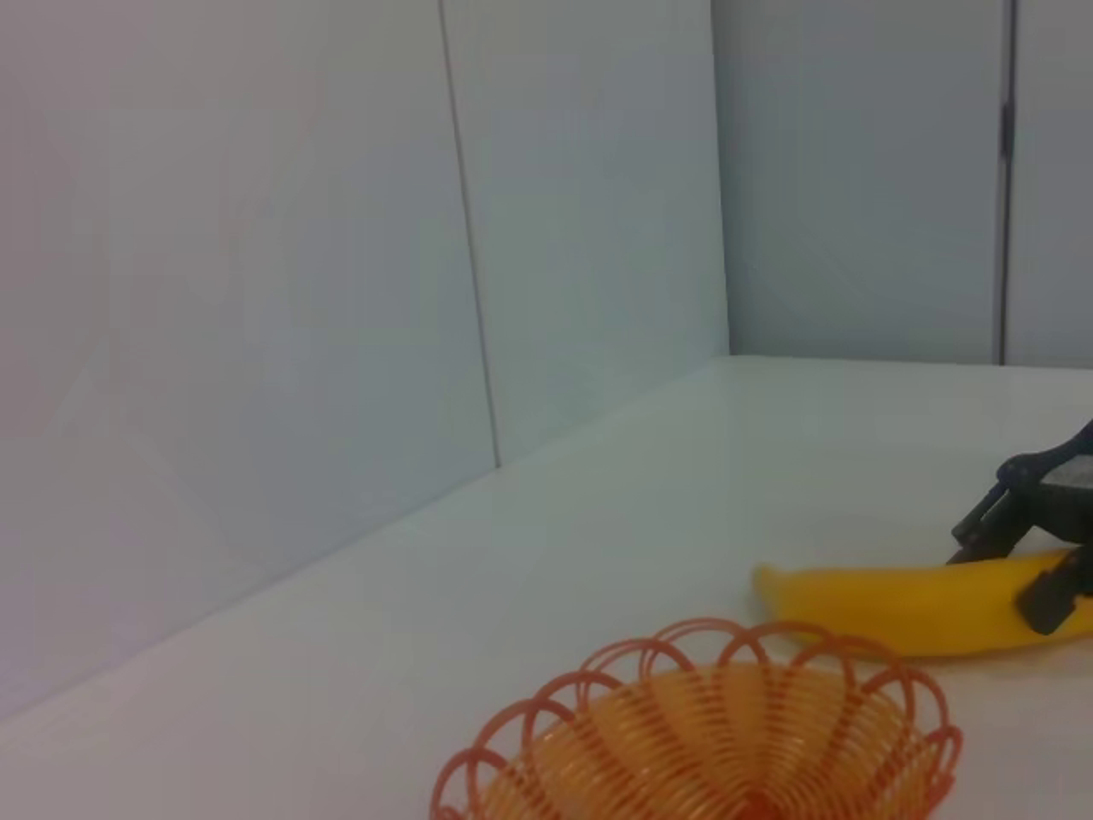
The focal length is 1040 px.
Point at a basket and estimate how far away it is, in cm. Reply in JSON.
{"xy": [651, 733], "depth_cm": 37.0}
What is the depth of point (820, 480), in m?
0.65
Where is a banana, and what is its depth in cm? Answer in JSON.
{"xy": [940, 610], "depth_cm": 43.0}
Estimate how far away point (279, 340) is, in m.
0.57
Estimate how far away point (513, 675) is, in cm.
46.1
